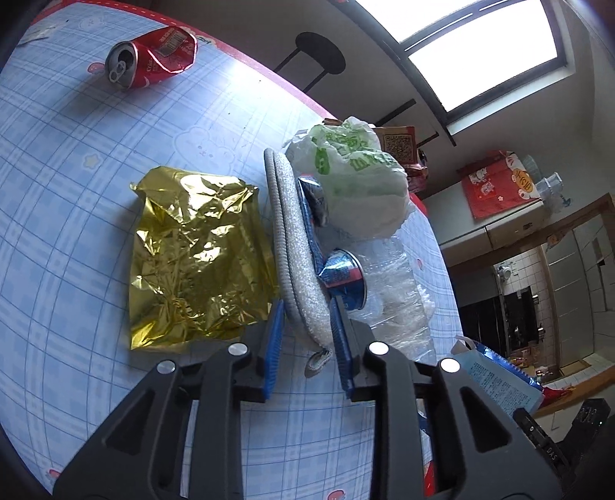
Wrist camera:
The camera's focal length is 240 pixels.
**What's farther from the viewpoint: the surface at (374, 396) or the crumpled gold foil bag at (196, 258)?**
crumpled gold foil bag at (196, 258)

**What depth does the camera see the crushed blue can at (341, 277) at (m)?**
0.148

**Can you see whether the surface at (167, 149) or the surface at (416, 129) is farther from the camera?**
surface at (416, 129)

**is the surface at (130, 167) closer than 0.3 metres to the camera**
yes

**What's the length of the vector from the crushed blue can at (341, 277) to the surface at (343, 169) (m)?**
0.103

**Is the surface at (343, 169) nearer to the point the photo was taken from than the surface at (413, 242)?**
yes

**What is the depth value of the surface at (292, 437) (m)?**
0.150

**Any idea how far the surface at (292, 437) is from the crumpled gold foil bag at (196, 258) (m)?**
0.163

